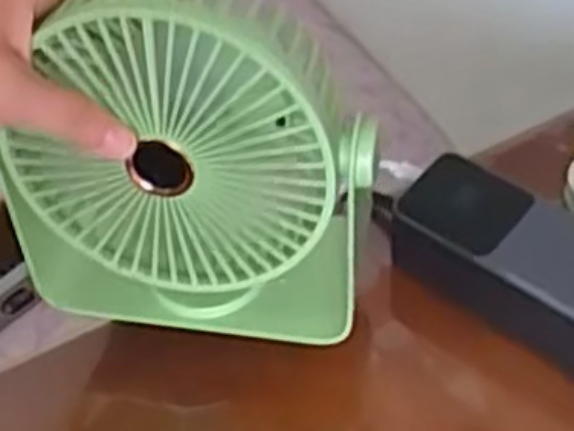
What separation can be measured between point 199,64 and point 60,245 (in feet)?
0.44

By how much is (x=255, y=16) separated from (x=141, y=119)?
0.205 feet

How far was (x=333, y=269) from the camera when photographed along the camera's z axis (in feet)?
1.50

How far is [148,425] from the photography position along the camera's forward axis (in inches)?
22.99

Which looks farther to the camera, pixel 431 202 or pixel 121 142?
pixel 431 202

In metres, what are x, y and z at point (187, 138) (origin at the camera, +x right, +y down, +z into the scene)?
(-0.041, -0.032, 0.412)

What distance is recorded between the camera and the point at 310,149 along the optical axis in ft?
1.31

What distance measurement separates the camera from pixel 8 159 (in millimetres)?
434

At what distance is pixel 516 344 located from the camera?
506mm

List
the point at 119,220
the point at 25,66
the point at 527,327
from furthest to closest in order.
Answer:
the point at 527,327
the point at 119,220
the point at 25,66

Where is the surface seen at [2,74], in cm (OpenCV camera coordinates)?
(-10.9, -5.4, 38.0)

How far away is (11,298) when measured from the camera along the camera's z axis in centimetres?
86.9

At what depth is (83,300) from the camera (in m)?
0.50

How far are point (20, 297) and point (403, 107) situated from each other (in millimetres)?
418

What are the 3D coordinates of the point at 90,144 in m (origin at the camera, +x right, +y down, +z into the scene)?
(-0.079, -0.029, 0.401)

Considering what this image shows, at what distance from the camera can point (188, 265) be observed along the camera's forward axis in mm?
472

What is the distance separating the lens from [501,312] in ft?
1.67

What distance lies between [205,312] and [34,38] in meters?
0.16

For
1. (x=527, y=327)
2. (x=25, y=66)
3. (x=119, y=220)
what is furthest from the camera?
(x=527, y=327)

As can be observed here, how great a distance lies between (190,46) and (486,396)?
232mm

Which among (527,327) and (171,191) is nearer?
(171,191)

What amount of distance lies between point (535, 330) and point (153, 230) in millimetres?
195

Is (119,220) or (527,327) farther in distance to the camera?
(527,327)
